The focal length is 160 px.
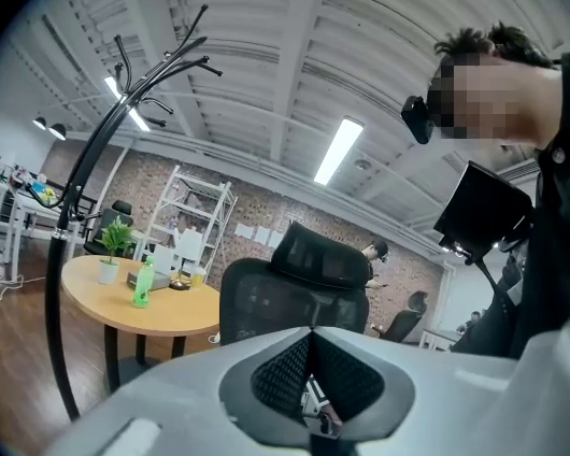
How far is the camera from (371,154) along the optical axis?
6.696 feet

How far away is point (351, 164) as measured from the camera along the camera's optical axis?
2399 millimetres

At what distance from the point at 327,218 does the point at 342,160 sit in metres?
1.521

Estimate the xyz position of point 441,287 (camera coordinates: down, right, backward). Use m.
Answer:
(1.434, 3.909, -2.822)

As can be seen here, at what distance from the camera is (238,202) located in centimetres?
294.1

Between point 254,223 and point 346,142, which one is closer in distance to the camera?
point 346,142

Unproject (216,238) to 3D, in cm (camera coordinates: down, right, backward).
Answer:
(16.3, -117.9, -274.0)

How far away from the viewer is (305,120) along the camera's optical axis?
6.574 feet

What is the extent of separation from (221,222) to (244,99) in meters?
1.828

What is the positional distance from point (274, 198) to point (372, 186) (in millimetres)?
1721

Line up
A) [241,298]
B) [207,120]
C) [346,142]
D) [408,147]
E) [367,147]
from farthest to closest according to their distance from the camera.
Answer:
[207,120] → [367,147] → [408,147] → [346,142] → [241,298]

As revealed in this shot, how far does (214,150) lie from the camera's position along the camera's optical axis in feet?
9.118

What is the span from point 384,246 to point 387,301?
6.760 feet

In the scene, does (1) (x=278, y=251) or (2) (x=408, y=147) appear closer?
(1) (x=278, y=251)

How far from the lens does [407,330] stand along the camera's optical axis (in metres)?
0.976

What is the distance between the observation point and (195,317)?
629mm

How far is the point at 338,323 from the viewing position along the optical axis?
0.451 meters

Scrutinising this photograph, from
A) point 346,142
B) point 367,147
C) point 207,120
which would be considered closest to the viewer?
point 346,142

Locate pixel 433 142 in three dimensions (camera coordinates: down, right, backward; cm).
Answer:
(-97.6, 154.6, -123.6)

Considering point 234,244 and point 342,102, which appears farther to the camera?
point 234,244

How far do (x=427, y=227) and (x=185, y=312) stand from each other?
3.902 m

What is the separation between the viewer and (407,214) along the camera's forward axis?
2785 mm

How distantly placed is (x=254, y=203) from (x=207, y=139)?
1674 millimetres
